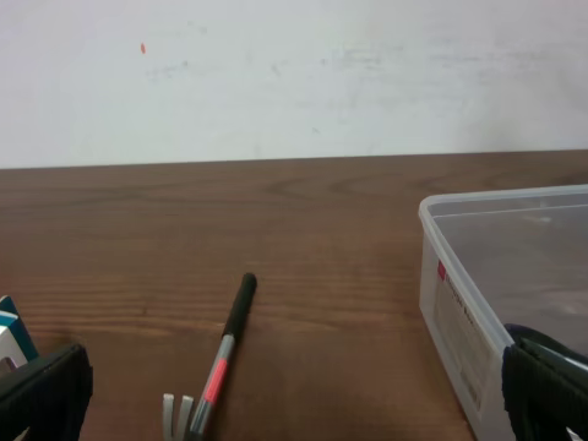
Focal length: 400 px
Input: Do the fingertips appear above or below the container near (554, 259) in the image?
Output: below
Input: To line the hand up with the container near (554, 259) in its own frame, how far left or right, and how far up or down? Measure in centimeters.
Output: 22.3 centimeters to the right, 11.5 centimeters down
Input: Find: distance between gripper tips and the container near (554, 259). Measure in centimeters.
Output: ~34.4 centimeters
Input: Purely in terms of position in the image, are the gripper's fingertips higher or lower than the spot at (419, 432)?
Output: higher
